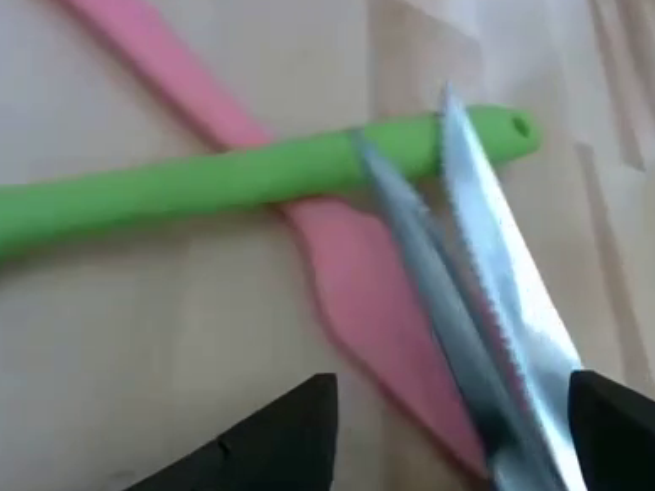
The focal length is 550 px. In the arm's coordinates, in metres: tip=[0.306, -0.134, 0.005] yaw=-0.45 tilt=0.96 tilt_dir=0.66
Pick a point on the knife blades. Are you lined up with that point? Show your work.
Knife blades: at (515, 383)
Spot straight below the gripper: (426, 413)
Error right in the image ≈ 0.015 m
Error up in the image ≈ 0.005 m
Image right, in the arm's axes = (cos(yaw), sin(yaw)) = (cos(-0.45), sin(-0.45)) = (0.900, -0.435)
Image up, in the arm's axes = (-sin(yaw), cos(yaw)) = (0.435, 0.900)
Move = error right × image right + error up × image up = 0.015 × (0.900, -0.435) + 0.005 × (0.435, 0.900) = (0.016, -0.002) m
New position = tip + move = (0.306, -0.134) + (0.016, -0.002) = (0.322, -0.136) m
Distance to move = √(0.016² + (-0.002)²) = 0.016 m
Lined up (within 0.02 m)? 0.016 < 0.02, so yes
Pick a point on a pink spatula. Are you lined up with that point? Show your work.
Pink spatula: at (346, 272)
Spot straight below the gripper: (426, 413)
Error right in the image ≈ -0.022 m
Error up in the image ≈ 0.027 m
Image right, in the arm's axes = (cos(yaw), sin(yaw)) = (cos(-0.45), sin(-0.45)) = (0.900, -0.435)
Image up, in the arm's axes = (-sin(yaw), cos(yaw)) = (0.435, 0.900)
Move = error right × image right + error up × image up = -0.022 × (0.900, -0.435) + 0.027 × (0.435, 0.900) = (-0.008, 0.034) m
New position = tip + move = (0.306, -0.134) + (-0.008, 0.034) = (0.298, -0.100) m
Distance to move = √((-0.008)² + 0.034²) = 0.035 m
Lined up (within 0.02 m)? 0.035 ≥ 0.02, so no
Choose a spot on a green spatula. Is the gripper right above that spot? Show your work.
Green spatula: at (186, 181)
Spot straight below the gripper: (426, 413)
Error right in the image ≈ -0.057 m
Error up in the image ≈ 0.033 m
Image right, in the arm's axes = (cos(yaw), sin(yaw)) = (cos(-0.45), sin(-0.45)) = (0.900, -0.435)
Image up, in the arm's axes = (-sin(yaw), cos(yaw)) = (0.435, 0.900)
Move = error right × image right + error up × image up = -0.057 × (0.900, -0.435) + 0.033 × (0.435, 0.900) = (-0.037, 0.054) m
New position = tip + move = (0.306, -0.134) + (-0.037, 0.054) = (0.269, -0.080) m
Distance to move = √((-0.037)² + 0.054²) = 0.065 m
Lined up (within 0.02 m)? 0.065 ≥ 0.02, so no
